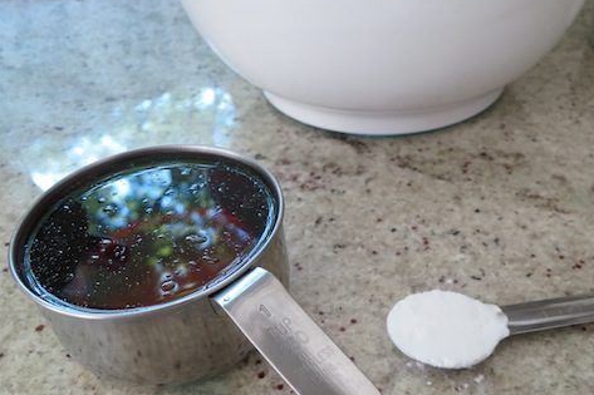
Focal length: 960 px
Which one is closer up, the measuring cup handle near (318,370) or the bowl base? the measuring cup handle
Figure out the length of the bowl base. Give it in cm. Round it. 9 cm
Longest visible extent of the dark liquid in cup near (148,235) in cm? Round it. 8 cm
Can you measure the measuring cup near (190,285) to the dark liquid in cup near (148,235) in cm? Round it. 3 cm
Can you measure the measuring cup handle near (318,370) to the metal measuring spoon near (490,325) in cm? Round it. 7 cm
